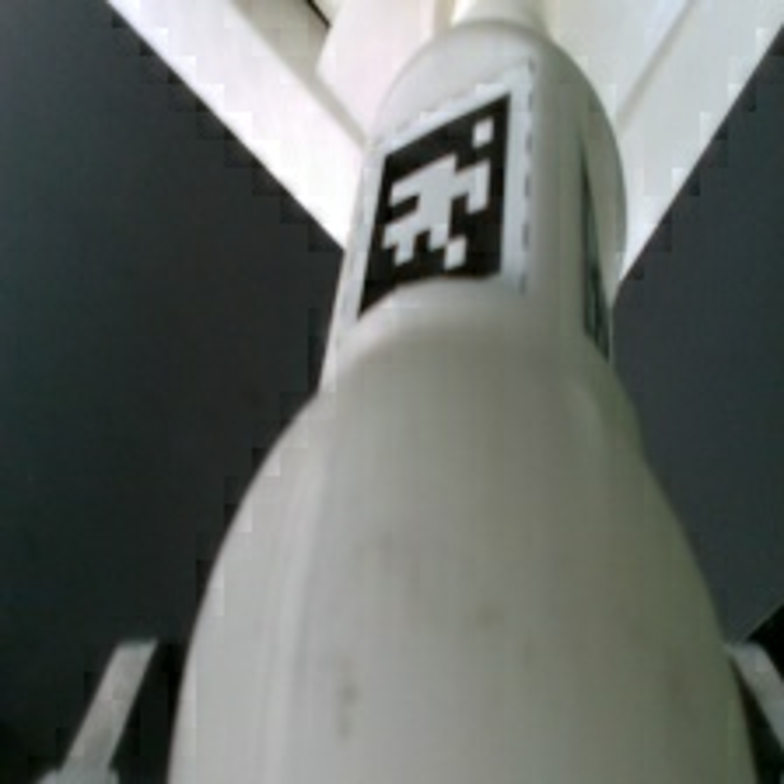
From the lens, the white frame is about 14.7 centimeters away.
